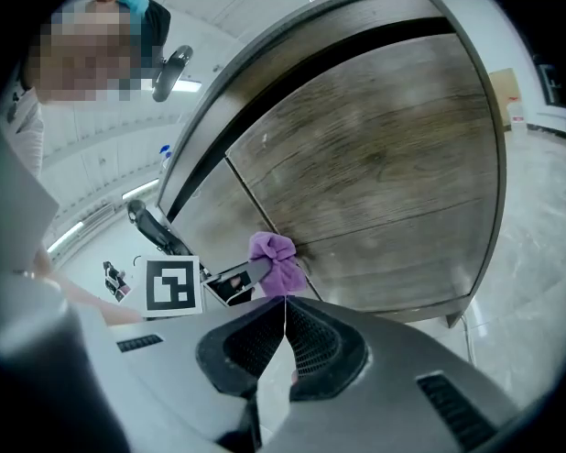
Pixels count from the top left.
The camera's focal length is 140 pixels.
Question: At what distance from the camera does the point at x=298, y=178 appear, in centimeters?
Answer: 18.1cm

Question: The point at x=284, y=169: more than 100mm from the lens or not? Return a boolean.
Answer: True

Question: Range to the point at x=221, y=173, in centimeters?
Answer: 22.3cm

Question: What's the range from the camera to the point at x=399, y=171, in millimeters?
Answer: 125mm

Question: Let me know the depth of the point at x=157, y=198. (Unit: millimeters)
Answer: 346mm

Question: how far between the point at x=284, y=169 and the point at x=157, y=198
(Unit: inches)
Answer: 16.9in

